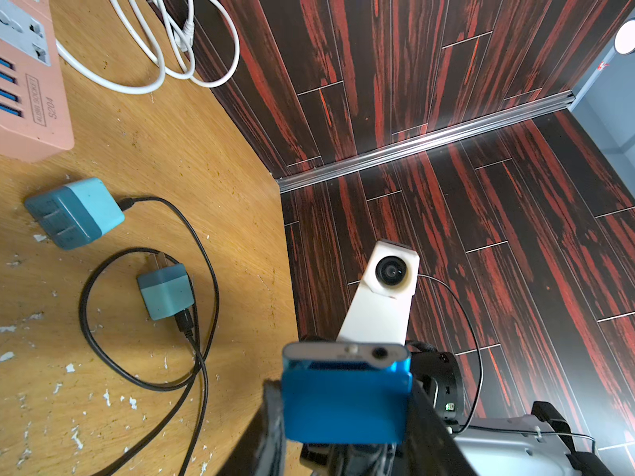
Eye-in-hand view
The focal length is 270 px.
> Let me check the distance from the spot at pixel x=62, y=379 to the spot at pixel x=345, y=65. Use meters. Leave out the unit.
0.627
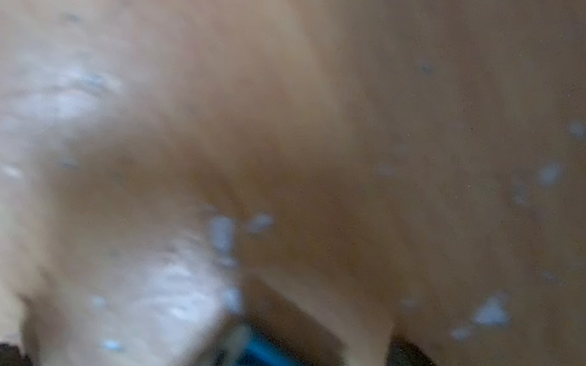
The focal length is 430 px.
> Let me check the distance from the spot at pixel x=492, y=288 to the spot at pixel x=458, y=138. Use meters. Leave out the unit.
0.033
